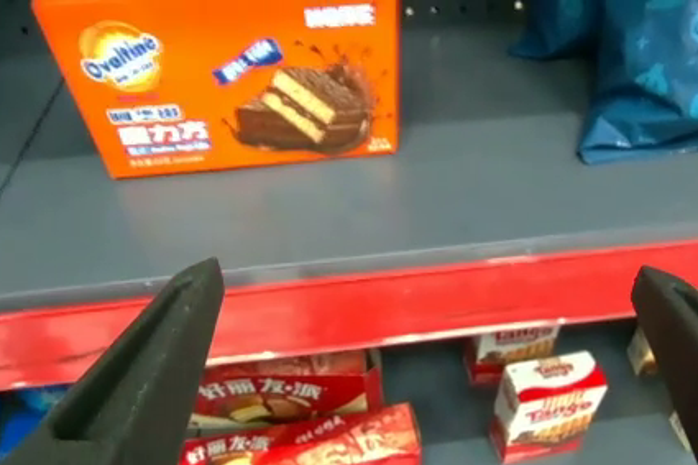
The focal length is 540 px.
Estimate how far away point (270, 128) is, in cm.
33.6
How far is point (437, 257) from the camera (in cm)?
29.1
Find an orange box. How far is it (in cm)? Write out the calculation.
Location: (219, 84)
Opposite edges: (69, 88), (396, 88)
Apparent size = 396 - 69 = 327 px
True size ≈ 18.5 cm
Distance from the camera = focal length × true size / apparent size = 540 × 18.5 / 327 = 30.6 cm
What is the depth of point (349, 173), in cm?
34.7
